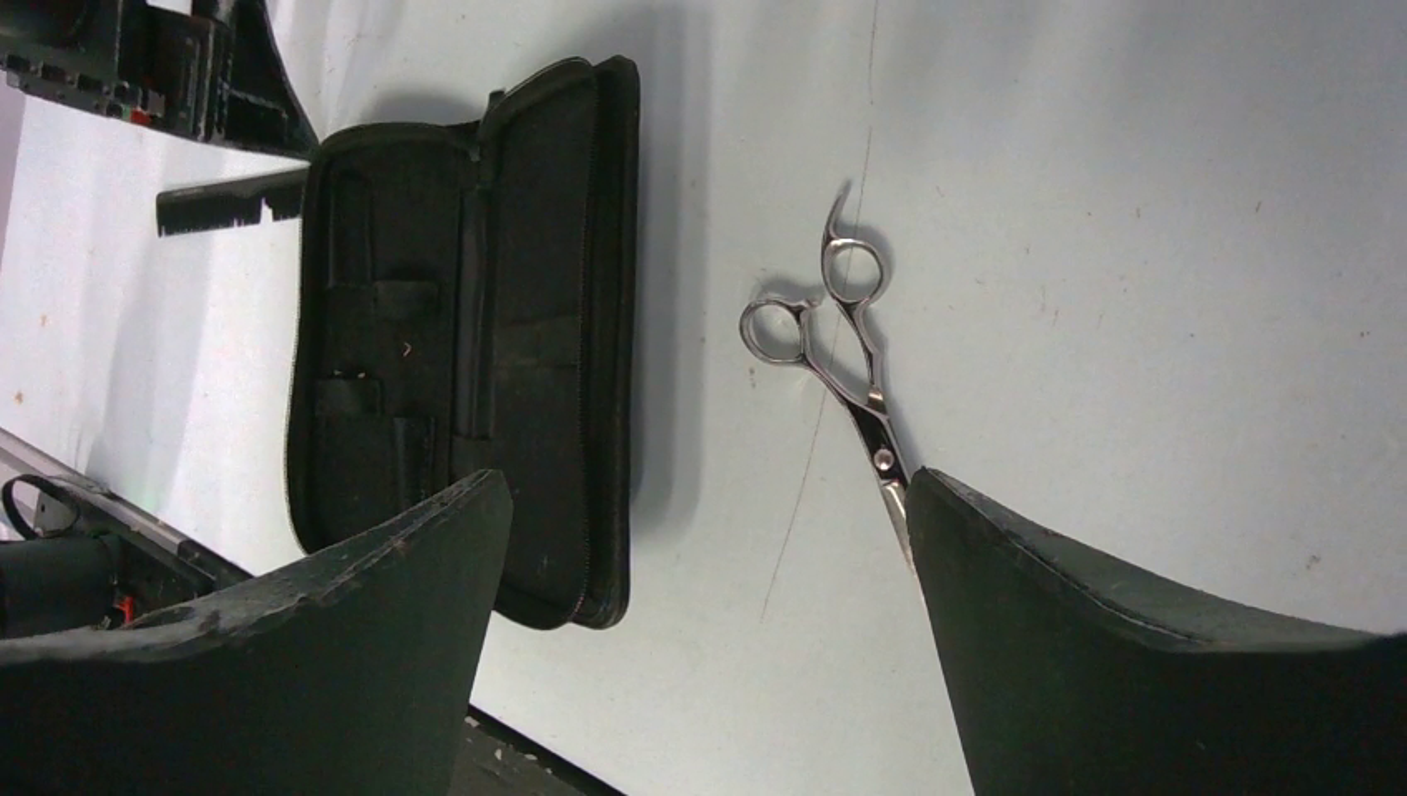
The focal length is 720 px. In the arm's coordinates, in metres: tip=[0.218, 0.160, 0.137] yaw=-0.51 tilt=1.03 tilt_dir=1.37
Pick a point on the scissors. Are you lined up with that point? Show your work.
Scissors: pixel (866, 410)
Spot straight below the gripper: (860, 471)
Offset right in the image ≈ 0.003 m
Offset up in the image ≈ 0.023 m
Image right, in the arm's axes = (cos(yaw), sin(yaw)) = (cos(-0.51), sin(-0.51)) = (0.873, -0.488)
Image up, in the arm's axes = (-sin(yaw), cos(yaw)) = (0.488, 0.873)
Move = offset right × image right + offset up × image up = 0.003 × (0.873, -0.488) + 0.023 × (0.488, 0.873) = (0.014, 0.019) m
Goal = tip + move = (0.218, 0.160) + (0.014, 0.019) = (0.232, 0.179) m
Distance to move = √(0.014² + 0.019²) = 0.024 m
Lined up (within 0.02 m)? 0.024 ≥ 0.02, so no
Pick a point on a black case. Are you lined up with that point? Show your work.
Black case: pixel (467, 315)
Spot straight below the gripper: (860, 471)
Offset right in the image ≈ -0.179 m
Offset up in the image ≈ 0.070 m
Image right, in the arm's axes = (cos(yaw), sin(yaw)) = (cos(-0.51), sin(-0.51)) = (0.873, -0.488)
Image up, in the arm's axes = (-sin(yaw), cos(yaw)) = (0.488, 0.873)
Move = offset right × image right + offset up × image up = -0.179 × (0.873, -0.488) + 0.070 × (0.488, 0.873) = (-0.122, 0.148) m
Goal = tip + move = (0.218, 0.160) + (-0.122, 0.148) = (0.096, 0.308) m
Distance to move = √((-0.122)² + 0.148²) = 0.192 m
Lined up (within 0.02 m)? 0.192 ≥ 0.02, so no
